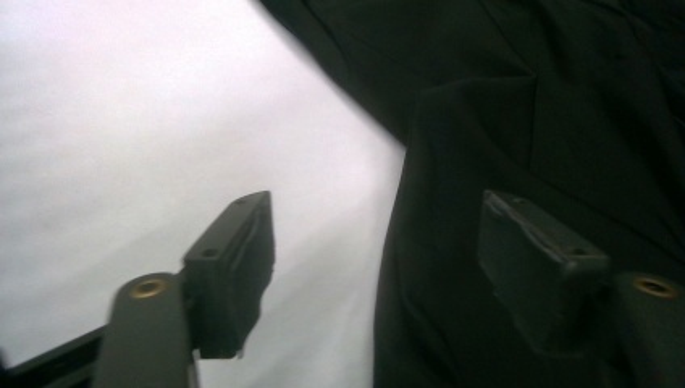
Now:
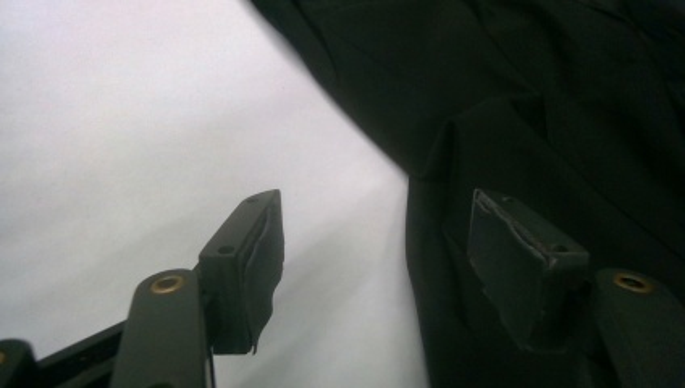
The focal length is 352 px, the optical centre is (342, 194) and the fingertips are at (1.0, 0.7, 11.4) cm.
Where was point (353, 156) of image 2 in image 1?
[357, 152]
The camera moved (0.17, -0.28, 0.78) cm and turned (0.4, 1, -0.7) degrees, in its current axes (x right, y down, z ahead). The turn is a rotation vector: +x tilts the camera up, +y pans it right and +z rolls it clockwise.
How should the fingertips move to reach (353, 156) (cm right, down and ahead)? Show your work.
Same point in image 1: (357, 152)
Lens distortion: small
With the camera's turn undone = (357, 152) rotated by (-0.4, -1, 0.7) degrees = (351, 155)
Disparity in x = 351 − 353 = -2 px, too small to triangulate
Estimated depth ≈ 16.4 cm
Right of the camera = (x − centre x) × depth ÷ focal length = (353 − 342) × 16.4 ÷ 352 = 0.5 cm
Down from the camera = (y − centre y) × depth ÷ focal length = (156 − 194) × 16.4 ÷ 352 = -1.8 cm
Offset = (right, down, depth) − fingertips = (0.5, -1.8, 16.4) − (1.0, 0.7, 11.4) = (-0.5, -2.5, 5.0) cm
Would closing now pinch that exact spot? no
